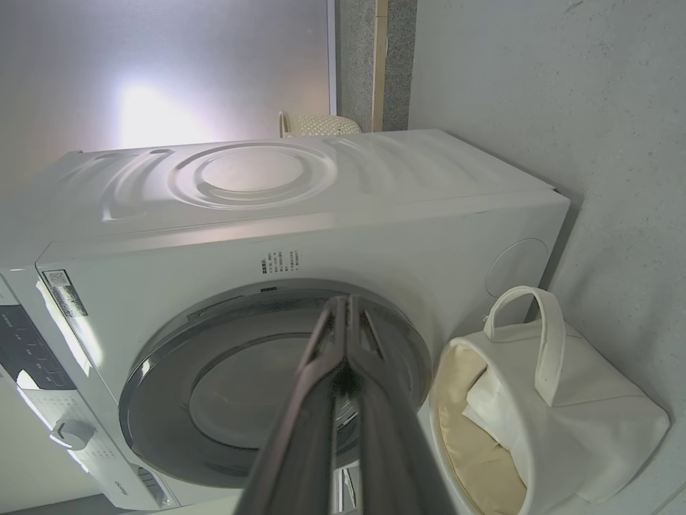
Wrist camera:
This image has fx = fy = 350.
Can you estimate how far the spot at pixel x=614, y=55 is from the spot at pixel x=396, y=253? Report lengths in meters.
approximately 0.357 m
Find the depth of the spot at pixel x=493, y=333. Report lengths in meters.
approximately 0.449 m
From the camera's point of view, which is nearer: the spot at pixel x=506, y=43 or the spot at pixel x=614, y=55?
the spot at pixel x=614, y=55
